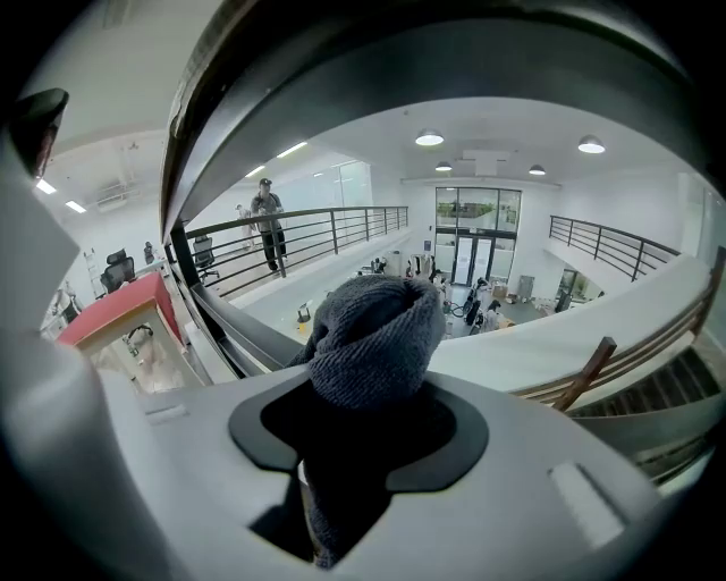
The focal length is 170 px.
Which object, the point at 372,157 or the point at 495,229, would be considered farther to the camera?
the point at 495,229

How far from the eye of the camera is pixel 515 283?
5.516m

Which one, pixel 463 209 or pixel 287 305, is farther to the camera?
pixel 463 209

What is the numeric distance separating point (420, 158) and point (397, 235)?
10.234ft

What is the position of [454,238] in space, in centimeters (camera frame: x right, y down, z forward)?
(362.1, -185.6, 620.7)

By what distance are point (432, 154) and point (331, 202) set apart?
3.947m

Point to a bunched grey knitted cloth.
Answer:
(376, 329)

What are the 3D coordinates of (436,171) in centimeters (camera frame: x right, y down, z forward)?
(260.4, -406.4, 517.9)

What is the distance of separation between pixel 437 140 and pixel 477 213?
4487 mm

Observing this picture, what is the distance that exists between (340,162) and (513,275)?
24.155ft

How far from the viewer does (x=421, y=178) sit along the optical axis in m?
5.361

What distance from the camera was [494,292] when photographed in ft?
19.570

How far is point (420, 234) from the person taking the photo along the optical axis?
6568mm

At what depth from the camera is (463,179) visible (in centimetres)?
489.6

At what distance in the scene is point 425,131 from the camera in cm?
211.2

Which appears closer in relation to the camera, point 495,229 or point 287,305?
point 287,305

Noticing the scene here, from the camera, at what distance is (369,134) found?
314.4 centimetres

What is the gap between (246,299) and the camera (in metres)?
1.707
